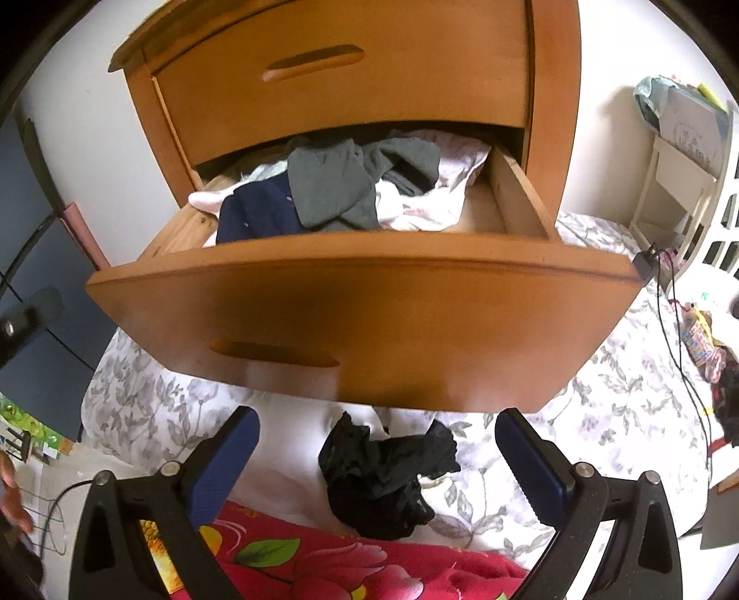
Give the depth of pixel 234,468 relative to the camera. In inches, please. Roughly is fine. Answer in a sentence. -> As far as I can tell, pixel 234,468 is 3 inches from the camera.
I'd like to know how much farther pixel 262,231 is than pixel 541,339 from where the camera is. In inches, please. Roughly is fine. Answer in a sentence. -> The depth gap between pixel 541,339 and the farther pixel 262,231 is 5 inches.
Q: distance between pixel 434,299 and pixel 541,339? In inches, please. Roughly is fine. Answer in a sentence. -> Pixel 434,299 and pixel 541,339 are 2 inches apart.
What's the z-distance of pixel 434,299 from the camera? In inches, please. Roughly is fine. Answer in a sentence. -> The range from the camera to pixel 434,299 is 4 inches.
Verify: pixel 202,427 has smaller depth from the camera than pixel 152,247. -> No.
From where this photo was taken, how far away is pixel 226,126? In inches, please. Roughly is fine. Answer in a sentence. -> The camera is separated from pixel 226,126 by 9 inches.
